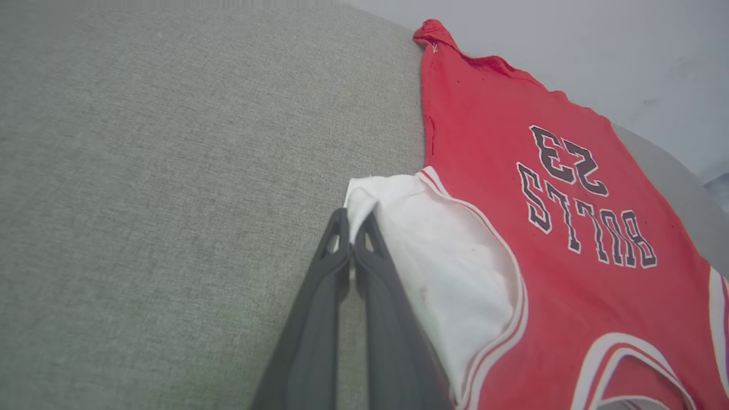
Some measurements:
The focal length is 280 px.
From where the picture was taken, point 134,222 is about 140 millimetres away.
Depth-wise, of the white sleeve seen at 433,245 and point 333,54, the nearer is the white sleeve seen at 433,245.
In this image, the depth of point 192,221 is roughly 149 millimetres.
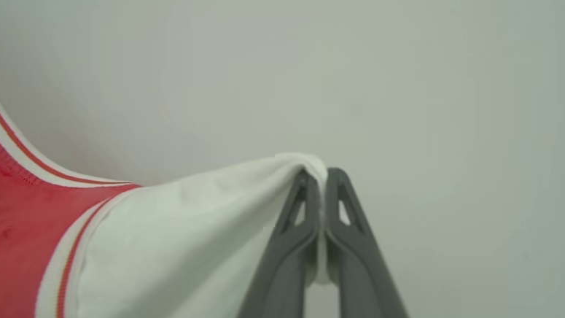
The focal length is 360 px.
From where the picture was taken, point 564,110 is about 247 millimetres away.
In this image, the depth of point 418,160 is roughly 284 millimetres.
